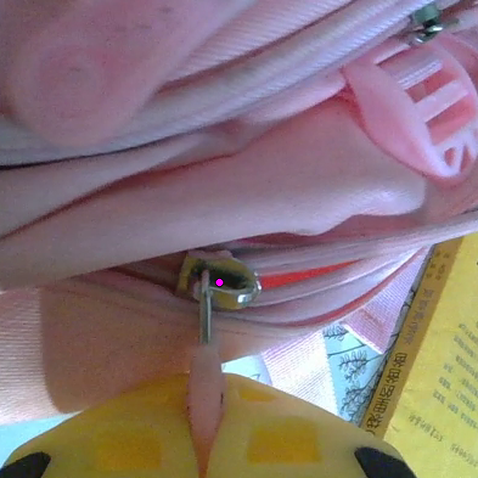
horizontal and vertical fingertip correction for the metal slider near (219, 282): Right 0.4 cm / up 1.6 cm
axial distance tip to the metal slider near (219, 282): 1.8 cm
